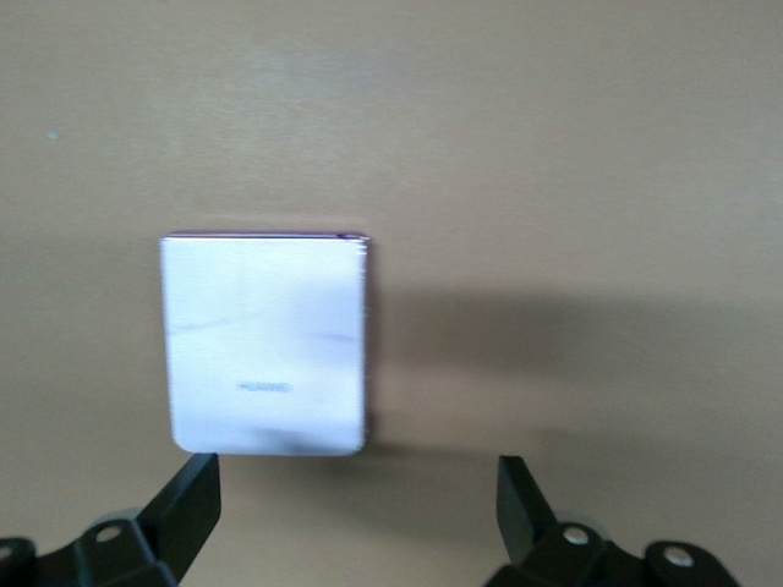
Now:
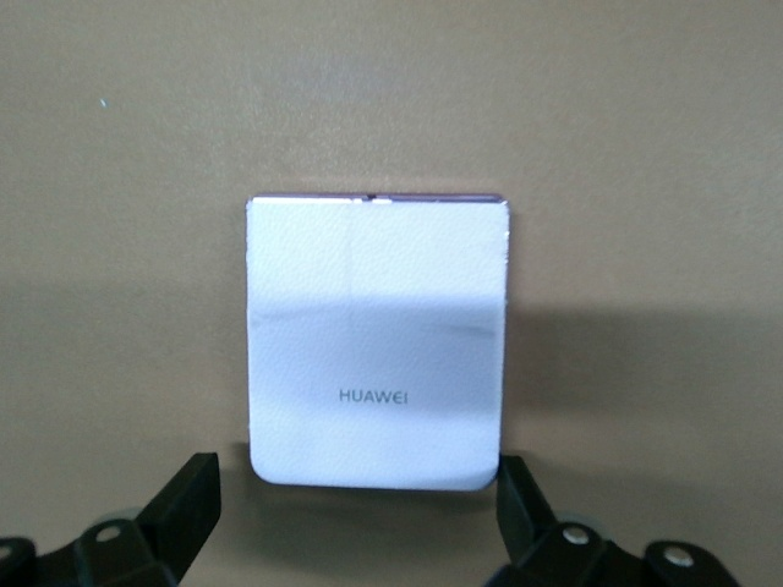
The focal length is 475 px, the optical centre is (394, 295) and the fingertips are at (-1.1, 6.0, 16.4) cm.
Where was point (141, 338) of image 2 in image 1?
[84, 328]
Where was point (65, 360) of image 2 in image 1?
[19, 341]
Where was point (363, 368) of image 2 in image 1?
[256, 366]
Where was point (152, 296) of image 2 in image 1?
[93, 296]
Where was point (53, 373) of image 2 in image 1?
[9, 351]
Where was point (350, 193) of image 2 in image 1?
[242, 232]
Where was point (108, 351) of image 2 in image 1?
[56, 335]
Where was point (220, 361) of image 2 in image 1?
[148, 349]
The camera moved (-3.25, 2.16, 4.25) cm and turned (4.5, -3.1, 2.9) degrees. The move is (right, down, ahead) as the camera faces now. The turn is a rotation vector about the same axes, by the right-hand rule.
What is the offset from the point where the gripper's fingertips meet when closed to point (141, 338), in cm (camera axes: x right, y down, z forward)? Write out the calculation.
Match in image 1: (84, 328)
Lens distortion: small
Without the rotation = (84, 328) rotated by (-4.5, 3.1, -2.9) degrees = (120, 379)
Disparity in y = 379 - 338 = 41 px
Pixels from centre = 379 - 295 = 84 px
Depth = (focal length × move down - pixels from centre × move ahead) / disparity = (475 × 2.16 - 84 × 4.25) / 41 = (1026 - 357) / 41 = 669 / 41 = 16.3 cm
Right of the camera = (x - centre x) × depth / focal length = (141 - 394) × 16.3 / 475 = -8.7 cm
Down from the camera = (y - centre y) × depth / focal length = (338 - 295) × 16.3 / 475 = 1.5 cm
From the fingertips = (right, down, depth) - fingertips = (-8.7, 1.5, 16.3) - (-1.1, 6.0, 16.4) = (-7.6, -4.5, -0.1) cm
Would the fingertips close on that exact spot? no
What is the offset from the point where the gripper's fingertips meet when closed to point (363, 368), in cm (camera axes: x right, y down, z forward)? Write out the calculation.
Match in image 1: (256, 366)
Lens distortion: small
Without the rotation = (256, 366) rotated by (-4.5, 3.1, -2.9) degrees = (286, 410)
Disparity in x = 286 - 363 = -77 px
Pixels from centre = 286 - 394 = -108 px
Depth = (focal length × move right - pixels from centre × move ahead) / disparity = (475 × (-3.25) - (-108) × 4.25) / (-77) = (-1543.75 - (-459)) / (-77) = -1084.75 / (-77) = 14.1 cm
Right of the camera = (x - centre x) × depth / focal length = (363 - 394) × 14.1 / 475 = -0.9 cm
Down from the camera = (y - centre y) × depth / focal length = (368 - 295) × 14.1 / 475 = 2.2 cm
From the fingertips = (right, down, depth) - fingertips = (-0.9, 2.2, 14.1) - (-1.1, 6.0, 16.4) = (0.2, -3.8, -2.3) cm
Would the fingertips close on that exact spot? no
